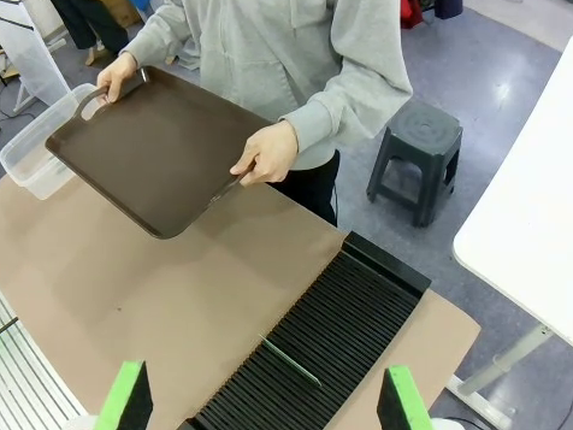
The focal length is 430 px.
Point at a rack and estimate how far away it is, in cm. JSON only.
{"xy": [343, 316], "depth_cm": 73.9}
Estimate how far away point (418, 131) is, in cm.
156.6
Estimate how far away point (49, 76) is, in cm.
202.6
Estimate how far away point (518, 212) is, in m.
0.808
